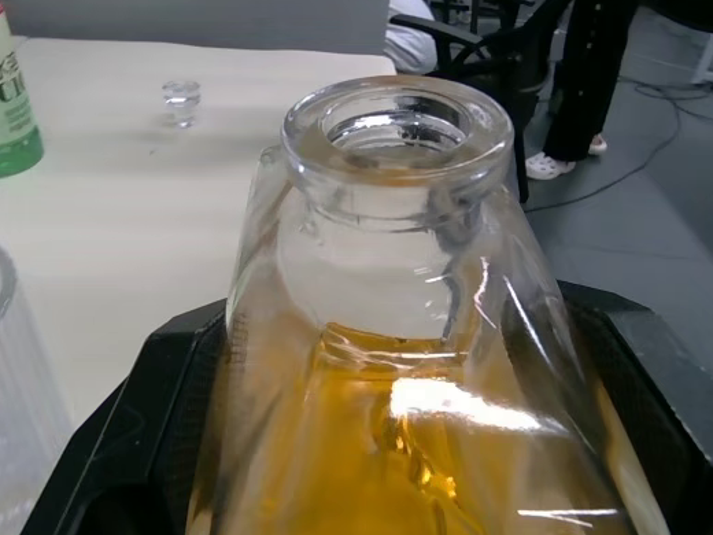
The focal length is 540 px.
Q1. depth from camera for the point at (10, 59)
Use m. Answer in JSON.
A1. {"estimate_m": 0.324}

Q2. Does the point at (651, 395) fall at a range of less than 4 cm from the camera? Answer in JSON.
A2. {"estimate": false}

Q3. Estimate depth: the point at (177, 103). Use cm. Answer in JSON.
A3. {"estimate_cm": 41.5}

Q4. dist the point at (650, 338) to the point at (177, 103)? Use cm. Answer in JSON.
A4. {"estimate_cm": 41.1}

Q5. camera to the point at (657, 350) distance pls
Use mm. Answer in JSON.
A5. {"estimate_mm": 68}

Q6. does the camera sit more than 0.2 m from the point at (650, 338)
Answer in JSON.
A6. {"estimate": false}

